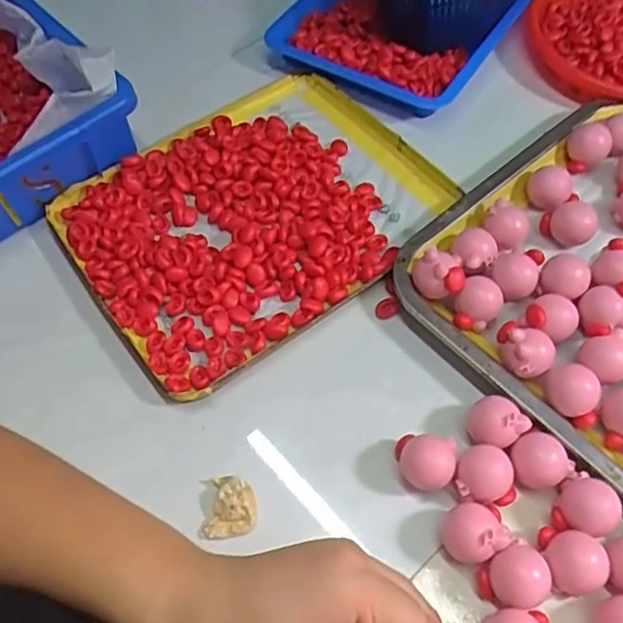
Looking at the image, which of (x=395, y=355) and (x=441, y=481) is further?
(x=395, y=355)

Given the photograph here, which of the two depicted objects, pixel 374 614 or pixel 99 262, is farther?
pixel 99 262

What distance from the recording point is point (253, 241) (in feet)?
1.402

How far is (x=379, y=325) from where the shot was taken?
0.411 meters

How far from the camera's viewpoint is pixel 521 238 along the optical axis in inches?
16.59

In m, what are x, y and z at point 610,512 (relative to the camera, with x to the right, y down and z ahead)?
(0.155, 0.104, 0.325)

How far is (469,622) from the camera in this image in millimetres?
324

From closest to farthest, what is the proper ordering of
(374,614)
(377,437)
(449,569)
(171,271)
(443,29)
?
(374,614), (449,569), (377,437), (171,271), (443,29)

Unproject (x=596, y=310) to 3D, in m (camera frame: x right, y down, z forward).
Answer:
(0.176, -0.001, 0.387)

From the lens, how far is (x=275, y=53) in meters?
0.564

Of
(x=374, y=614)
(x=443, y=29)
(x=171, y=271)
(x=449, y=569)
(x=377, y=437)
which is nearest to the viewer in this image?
(x=374, y=614)

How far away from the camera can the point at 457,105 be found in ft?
1.628

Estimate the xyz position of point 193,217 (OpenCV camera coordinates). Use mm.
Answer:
(-87, -69, 461)

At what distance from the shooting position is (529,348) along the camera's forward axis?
36.2 cm

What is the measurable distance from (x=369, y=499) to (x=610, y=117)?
0.347 metres

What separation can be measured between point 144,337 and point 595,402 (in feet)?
0.905

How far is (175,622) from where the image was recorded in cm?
25.2

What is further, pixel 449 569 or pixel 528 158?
pixel 528 158

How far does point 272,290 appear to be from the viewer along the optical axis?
0.421 metres

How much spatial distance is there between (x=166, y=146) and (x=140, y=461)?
25.1 cm

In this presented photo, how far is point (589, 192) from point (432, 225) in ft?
0.419

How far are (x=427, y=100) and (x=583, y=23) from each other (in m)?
0.168
